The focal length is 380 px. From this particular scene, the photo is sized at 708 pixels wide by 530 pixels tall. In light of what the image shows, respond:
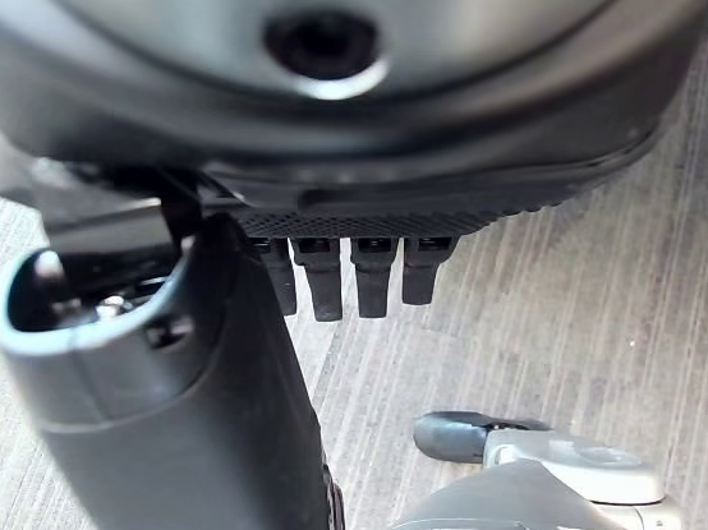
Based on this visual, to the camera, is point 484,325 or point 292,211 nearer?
point 292,211

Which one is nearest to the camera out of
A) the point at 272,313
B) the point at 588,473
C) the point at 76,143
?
the point at 76,143

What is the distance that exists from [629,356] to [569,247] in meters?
0.186

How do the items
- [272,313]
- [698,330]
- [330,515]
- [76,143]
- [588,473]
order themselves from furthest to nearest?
[698,330] → [588,473] → [330,515] → [272,313] → [76,143]

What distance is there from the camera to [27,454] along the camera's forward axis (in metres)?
0.595

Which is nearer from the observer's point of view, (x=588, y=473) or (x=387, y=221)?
(x=387, y=221)

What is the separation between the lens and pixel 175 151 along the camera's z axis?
2.05 inches

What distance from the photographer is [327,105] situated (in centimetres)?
4.8

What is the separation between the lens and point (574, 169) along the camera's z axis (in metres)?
0.062

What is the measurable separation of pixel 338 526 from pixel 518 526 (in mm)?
95

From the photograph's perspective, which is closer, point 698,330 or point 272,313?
point 272,313

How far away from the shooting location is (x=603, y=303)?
0.599 m

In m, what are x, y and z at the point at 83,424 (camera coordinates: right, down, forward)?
(-0.036, 0.022, 0.052)

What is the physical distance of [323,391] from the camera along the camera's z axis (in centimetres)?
61.0

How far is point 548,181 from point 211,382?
63mm

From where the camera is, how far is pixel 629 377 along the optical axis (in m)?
0.572

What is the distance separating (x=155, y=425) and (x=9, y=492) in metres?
0.806

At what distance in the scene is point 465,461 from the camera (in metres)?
0.524

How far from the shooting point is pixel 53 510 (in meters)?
0.572

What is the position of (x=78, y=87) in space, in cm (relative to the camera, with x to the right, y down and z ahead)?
(-3.2, -2.1, 4.5)

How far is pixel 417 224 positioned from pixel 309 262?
0.194ft

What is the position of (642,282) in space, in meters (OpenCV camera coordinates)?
(0.445, 0.028, 0.589)

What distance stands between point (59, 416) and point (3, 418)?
0.797 m
